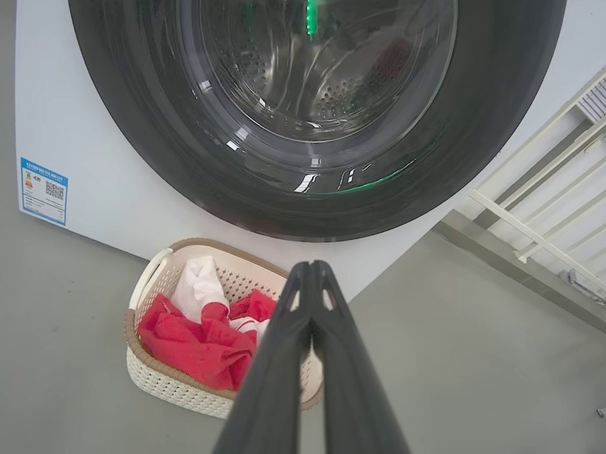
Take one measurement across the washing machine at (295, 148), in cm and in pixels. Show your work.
Real size ≈ 67.5 cm
Edges: (16, 148), (513, 148)
Size in the image = 513 - 16 = 497 px
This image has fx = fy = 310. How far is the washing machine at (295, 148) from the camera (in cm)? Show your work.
Distance from the camera = focal length × real size / size in the image = 310 × 67.5 / 497 = 42.1 cm
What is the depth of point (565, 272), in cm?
174.4
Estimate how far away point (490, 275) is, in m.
1.391
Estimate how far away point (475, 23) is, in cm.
29.3
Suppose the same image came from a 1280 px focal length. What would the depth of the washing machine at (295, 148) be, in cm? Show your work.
Distance from the camera = focal length × real size / size in the image = 1280 × 67.5 / 497 = 173.8 cm
